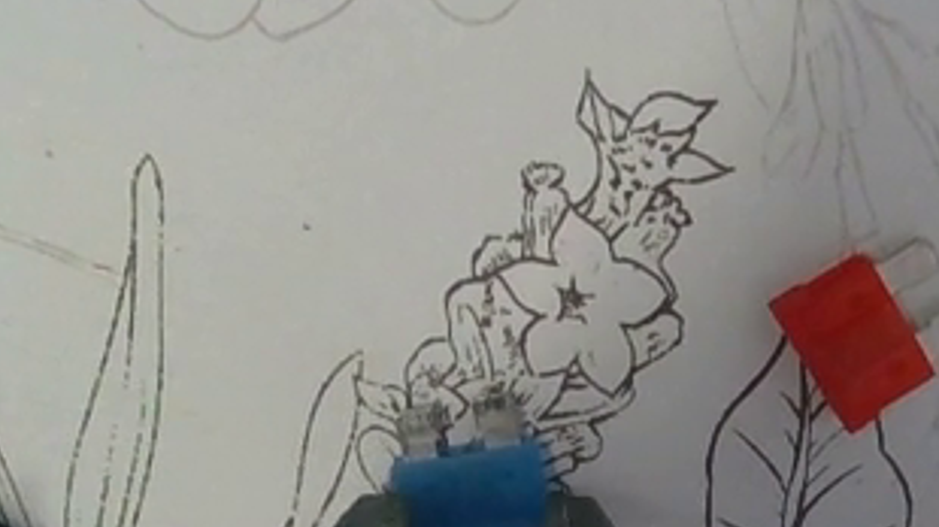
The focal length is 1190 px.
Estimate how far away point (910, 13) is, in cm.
12.4
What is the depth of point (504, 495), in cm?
14.5
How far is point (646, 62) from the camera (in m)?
0.13
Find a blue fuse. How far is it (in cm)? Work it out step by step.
Location: (474, 495)
Edge pixels: (391, 482), (544, 460)
Apparent span = sqrt((544 - 391)^2 + (482 - 460)^2) = 155 px
Physical span: about 1.9 cm
Distance = focal length * physical span / apparent span = 1190 * 1.9 / 155 = 14.6 cm
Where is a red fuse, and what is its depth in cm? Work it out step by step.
Location: (846, 325)
Edge pixels: (806, 370), (902, 311)
Apparent span = sqrt((902 - 806)^2 + (370 - 311)^2) = 113 px
Physical span: about 1.3 cm
Distance = focal length * physical span / apparent span = 1190 * 1.3 / 113 = 13.7 cm
